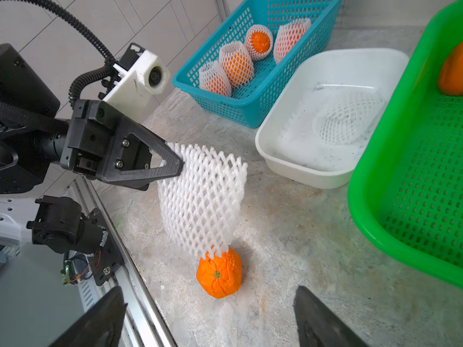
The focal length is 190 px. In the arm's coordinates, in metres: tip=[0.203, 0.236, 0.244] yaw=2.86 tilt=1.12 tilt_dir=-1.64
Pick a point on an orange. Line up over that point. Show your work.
Orange: pixel (219, 271)
Where the gripper would land: (275, 318)
Error right in the image ≈ -0.058 m
Error up in the image ≈ 0.050 m
Image right, in the arm's axes = (cos(yaw), sin(yaw)) = (cos(2.86), sin(2.86)) = (-0.961, 0.278)
Image up, in the arm's axes = (-sin(yaw), cos(yaw)) = (-0.278, -0.961)
Move = error right × image right + error up × image up = -0.058 × (-0.961, 0.278) + 0.050 × (-0.278, -0.961) = (0.042, -0.064) m
Goal = tip + move = (0.203, 0.236) + (0.042, -0.064) = (0.245, 0.172) m
Length of the move = √(0.042² + (-0.064)²) = 0.077 m
Lined up already (within 0.02 m)? 0.077 ≥ 0.02, so no
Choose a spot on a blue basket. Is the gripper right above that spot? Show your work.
Blue basket: pixel (246, 107)
Where the gripper would land: (275, 318)
Error right in the image ≈ 0.021 m (measured parallel to the ground, though from here the point appears left of the landing spot)
Error up in the image ≈ 0.310 m
Image right, in the arm's axes = (cos(yaw), sin(yaw)) = (cos(2.86), sin(2.86)) = (-0.961, 0.278)
Image up, in the arm's axes = (-sin(yaw), cos(yaw)) = (-0.278, -0.961)
Move = error right × image right + error up × image up = 0.021 × (-0.961, 0.278) + 0.310 × (-0.278, -0.961) = (-0.106, -0.292) m
Goal = tip + move = (0.203, 0.236) + (-0.106, -0.292) = (0.097, -0.056) m
Length of the move = √((-0.106)² + (-0.292)²) = 0.311 m
Lined up (within 0.02 m)? 0.311 ≥ 0.02, so no
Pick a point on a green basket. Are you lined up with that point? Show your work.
Green basket: pixel (420, 193)
Where the gripper would land: (275, 318)
Error right in the image ≈ 0.219 m
Error up in the image ≈ 0.130 m
Image right, in the arm's axes = (cos(yaw), sin(yaw)) = (cos(2.86), sin(2.86)) = (-0.961, 0.278)
Image up, in the arm's axes = (-sin(yaw), cos(yaw)) = (-0.278, -0.961)
Move = error right × image right + error up × image up = 0.219 × (-0.961, 0.278) + 0.130 × (-0.278, -0.961) = (-0.247, -0.064) m
Goal = tip + move = (0.203, 0.236) + (-0.247, -0.064) = (-0.044, 0.172) m
Length of the move = √((-0.247)² + (-0.064)²) = 0.255 m
Lined up (within 0.02 m)? 0.255 ≥ 0.02, so no
